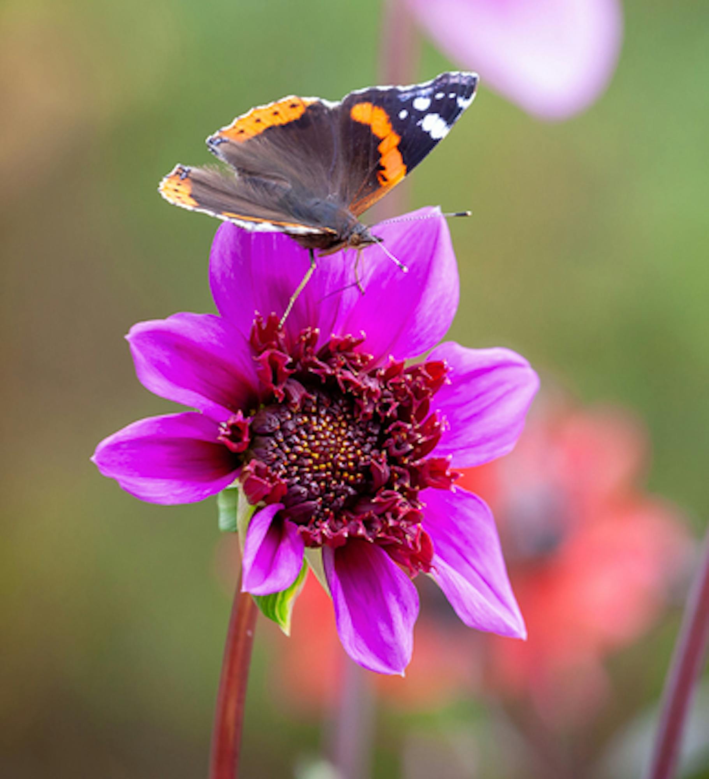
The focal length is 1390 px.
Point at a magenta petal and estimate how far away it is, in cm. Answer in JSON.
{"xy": [403, 293], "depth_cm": 20.2}
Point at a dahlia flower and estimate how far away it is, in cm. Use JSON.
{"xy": [336, 430], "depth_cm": 20.0}
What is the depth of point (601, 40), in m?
0.28
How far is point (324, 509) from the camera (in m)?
0.19
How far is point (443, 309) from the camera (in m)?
0.20
